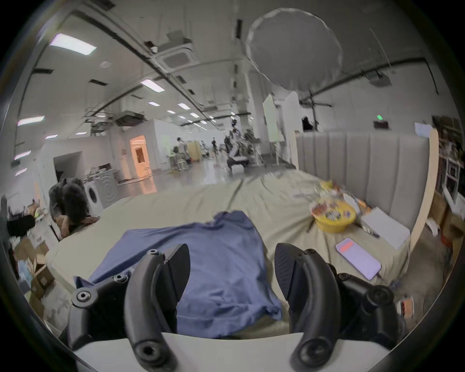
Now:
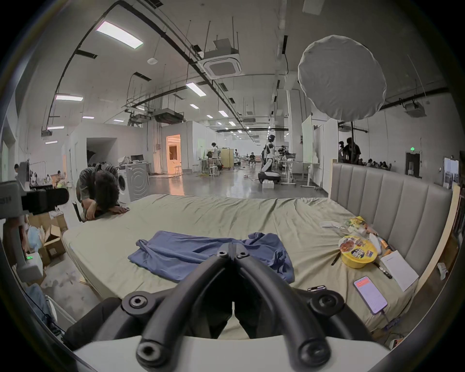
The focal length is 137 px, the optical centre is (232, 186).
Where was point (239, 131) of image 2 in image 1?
[202, 121]
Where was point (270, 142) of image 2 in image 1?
[233, 127]
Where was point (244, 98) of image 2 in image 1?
[203, 88]
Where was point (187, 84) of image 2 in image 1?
[143, 82]
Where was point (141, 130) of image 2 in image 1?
[104, 138]
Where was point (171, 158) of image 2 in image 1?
[139, 161]
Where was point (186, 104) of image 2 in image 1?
[145, 103]
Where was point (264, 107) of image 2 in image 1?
[224, 94]
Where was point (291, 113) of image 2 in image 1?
[252, 96]
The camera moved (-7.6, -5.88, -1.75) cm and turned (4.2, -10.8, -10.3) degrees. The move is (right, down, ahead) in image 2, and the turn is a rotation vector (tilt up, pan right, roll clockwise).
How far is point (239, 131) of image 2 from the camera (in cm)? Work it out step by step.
Same point in image 1: (202, 121)
Lens distortion: too large to triangulate
Depth ≈ 727.7 cm
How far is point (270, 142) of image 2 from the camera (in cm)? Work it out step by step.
Same point in image 1: (233, 127)
Lens distortion: small
With the camera's turn undone = (233, 127) rotated by (-4.2, 10.8, 10.3) degrees = (268, 141)
Disparity in x = 268 − 270 = -2 px, too small to triangulate
Depth ≈ 405.5 cm
